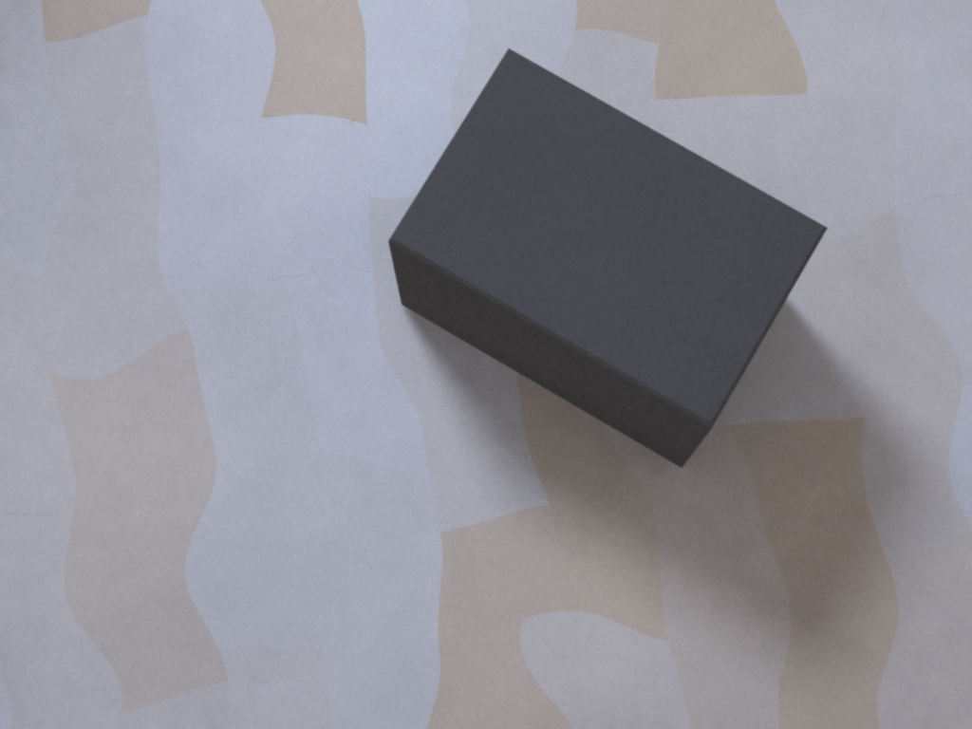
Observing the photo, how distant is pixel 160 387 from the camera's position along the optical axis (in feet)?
1.39

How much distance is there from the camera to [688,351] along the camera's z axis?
36.4cm

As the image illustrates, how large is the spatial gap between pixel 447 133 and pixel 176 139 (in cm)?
6.4

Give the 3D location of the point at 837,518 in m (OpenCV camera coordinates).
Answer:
(0.080, 0.035, 0.417)

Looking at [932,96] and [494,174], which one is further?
[932,96]

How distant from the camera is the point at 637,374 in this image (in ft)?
1.19

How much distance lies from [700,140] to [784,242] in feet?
0.24

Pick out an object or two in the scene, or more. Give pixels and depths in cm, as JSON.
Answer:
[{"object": "box", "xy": [598, 257], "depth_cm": 36.8}]

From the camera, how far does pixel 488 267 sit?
36.7 cm

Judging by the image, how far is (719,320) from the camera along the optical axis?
0.36m

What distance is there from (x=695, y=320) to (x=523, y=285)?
3.5cm

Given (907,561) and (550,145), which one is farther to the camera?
(907,561)

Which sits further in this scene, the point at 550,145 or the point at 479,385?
the point at 479,385

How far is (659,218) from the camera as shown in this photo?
0.37 m

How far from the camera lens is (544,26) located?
44.0 centimetres

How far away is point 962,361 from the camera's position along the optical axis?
1.390 ft

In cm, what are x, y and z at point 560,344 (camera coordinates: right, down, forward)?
(1.5, -0.4, 36.8)
